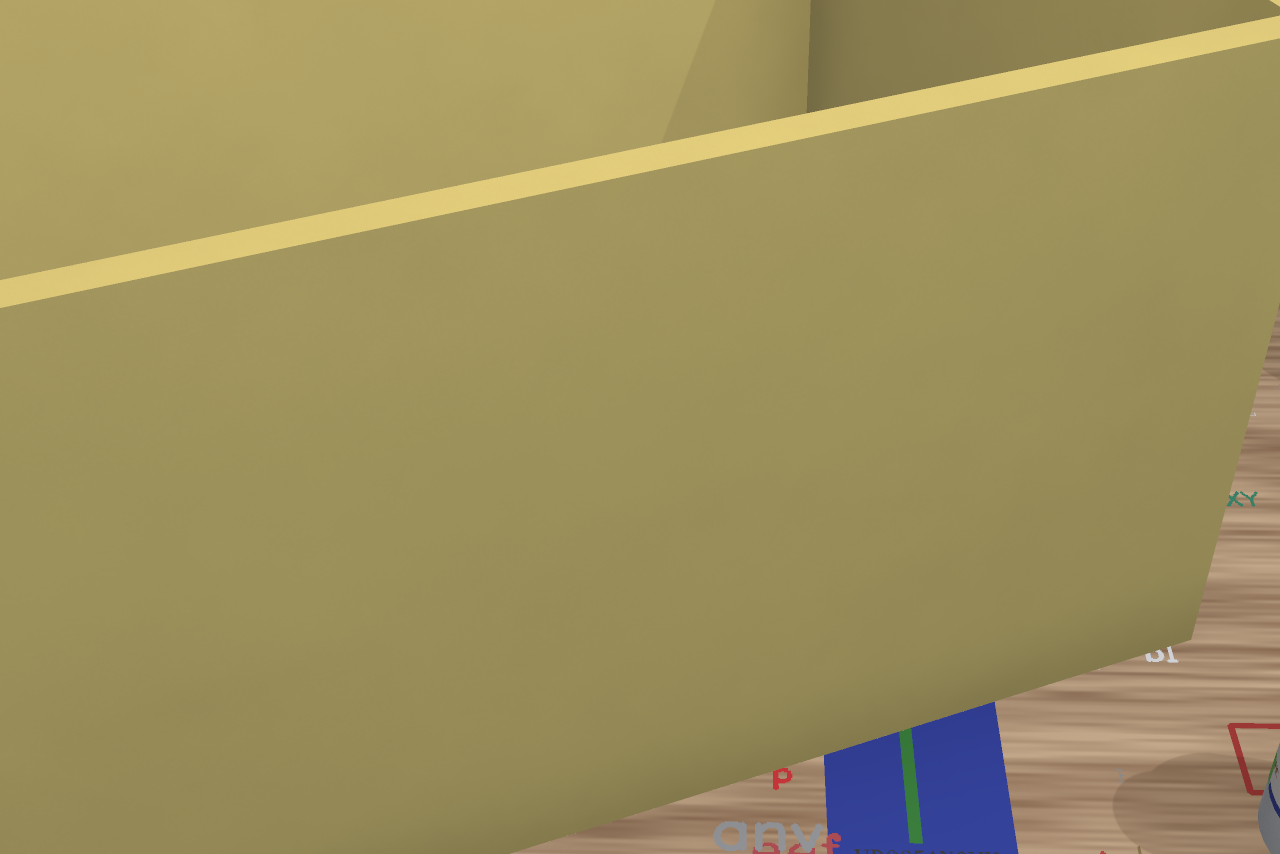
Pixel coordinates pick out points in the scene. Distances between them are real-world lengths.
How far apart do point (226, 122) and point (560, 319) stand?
0.30 metres

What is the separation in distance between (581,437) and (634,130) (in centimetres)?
32.3

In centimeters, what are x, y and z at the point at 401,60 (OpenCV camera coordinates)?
(-9.3, -14.4, 63.4)

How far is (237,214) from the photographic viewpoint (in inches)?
25.54

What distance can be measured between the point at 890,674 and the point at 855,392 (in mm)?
116

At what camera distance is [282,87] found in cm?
62.4

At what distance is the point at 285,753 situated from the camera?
1.388 ft

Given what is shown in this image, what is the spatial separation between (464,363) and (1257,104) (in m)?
0.21

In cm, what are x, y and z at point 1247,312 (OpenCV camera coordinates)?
(16.9, -3.2, 45.1)

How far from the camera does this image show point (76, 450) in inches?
13.65

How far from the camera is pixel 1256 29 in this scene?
0.40 m

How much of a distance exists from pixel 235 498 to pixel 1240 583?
35.6 centimetres

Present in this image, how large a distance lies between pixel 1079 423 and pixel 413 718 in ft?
0.66

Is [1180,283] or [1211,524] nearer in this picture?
[1180,283]

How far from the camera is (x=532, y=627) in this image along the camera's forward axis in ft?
1.40

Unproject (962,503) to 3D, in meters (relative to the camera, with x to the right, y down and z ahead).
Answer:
(0.091, 0.022, 0.457)

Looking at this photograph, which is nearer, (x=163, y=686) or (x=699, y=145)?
(x=699, y=145)

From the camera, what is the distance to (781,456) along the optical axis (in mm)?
421

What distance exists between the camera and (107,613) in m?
0.38

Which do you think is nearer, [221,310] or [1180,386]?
[221,310]

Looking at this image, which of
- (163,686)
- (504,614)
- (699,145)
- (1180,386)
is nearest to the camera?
(699,145)

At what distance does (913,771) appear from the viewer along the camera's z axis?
1.639 feet

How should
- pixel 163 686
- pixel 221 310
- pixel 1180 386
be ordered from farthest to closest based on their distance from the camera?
1. pixel 1180 386
2. pixel 163 686
3. pixel 221 310
